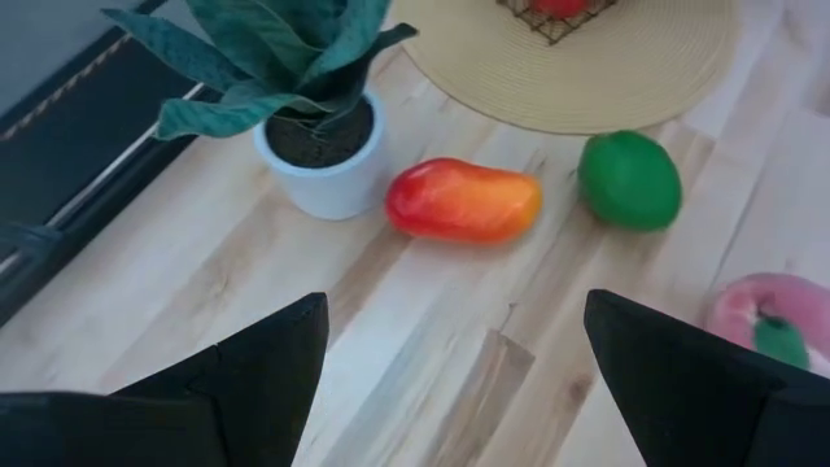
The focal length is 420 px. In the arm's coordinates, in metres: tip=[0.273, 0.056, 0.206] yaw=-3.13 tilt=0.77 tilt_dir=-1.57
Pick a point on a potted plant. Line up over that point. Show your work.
Potted plant: pixel (287, 59)
Spot straight below the gripper: (431, 384)
Error right in the image ≈ -0.082 m
Error up in the image ≈ 0.156 m
Image right, in the arm's axes = (cos(yaw), sin(yaw)) = (cos(-3.13), sin(-3.13)) = (-1.000, -0.012)
Image up, in the arm's axes = (-sin(yaw), cos(yaw)) = (0.012, -1.000)
Move = error right × image right + error up × image up = -0.082 × (-1.000, -0.012) + 0.156 × (0.012, -1.000) = (0.084, -0.155) m
New position = tip + move = (0.273, 0.056) + (0.084, -0.155) = (0.357, -0.099) m
Length of the move = √(0.084² + (-0.155)²) = 0.176 m
Lined up to begin with (within 0.02 m)? 0.176 ≥ 0.02, so no
